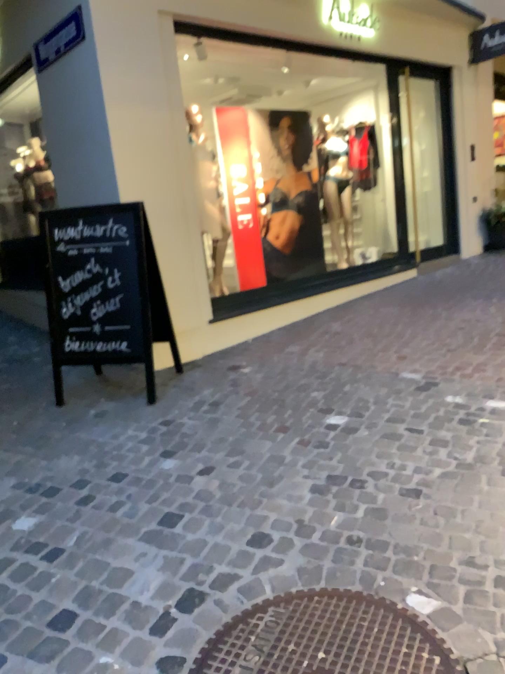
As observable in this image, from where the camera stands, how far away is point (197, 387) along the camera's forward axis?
372 centimetres

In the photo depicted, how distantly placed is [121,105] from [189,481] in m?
2.69

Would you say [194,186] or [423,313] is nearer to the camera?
[194,186]

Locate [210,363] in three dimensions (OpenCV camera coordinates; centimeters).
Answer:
(-31, 25, 423)

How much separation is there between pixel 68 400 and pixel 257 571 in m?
2.18

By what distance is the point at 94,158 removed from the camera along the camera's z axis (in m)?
4.04

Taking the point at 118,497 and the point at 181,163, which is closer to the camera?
the point at 118,497

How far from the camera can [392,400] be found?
3143 millimetres

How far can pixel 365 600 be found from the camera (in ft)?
5.63

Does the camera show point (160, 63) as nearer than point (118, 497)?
No

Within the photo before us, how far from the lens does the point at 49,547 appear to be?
214 cm

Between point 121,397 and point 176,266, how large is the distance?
1135mm

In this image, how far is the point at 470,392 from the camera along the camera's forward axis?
10.2 feet

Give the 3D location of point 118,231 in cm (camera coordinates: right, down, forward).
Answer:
(-82, -60, 347)

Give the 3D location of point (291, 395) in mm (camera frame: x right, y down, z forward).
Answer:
(244, 392, 3385)

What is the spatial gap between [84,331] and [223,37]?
258cm

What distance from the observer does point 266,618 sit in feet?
5.57

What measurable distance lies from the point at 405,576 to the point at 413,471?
66 cm

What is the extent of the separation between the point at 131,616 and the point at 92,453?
4.01 feet

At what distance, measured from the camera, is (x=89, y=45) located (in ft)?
12.3

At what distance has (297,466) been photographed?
8.35 feet

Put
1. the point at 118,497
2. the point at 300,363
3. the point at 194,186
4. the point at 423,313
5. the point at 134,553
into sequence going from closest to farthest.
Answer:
the point at 134,553 < the point at 118,497 < the point at 300,363 < the point at 194,186 < the point at 423,313

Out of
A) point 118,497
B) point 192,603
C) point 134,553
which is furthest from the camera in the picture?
point 118,497
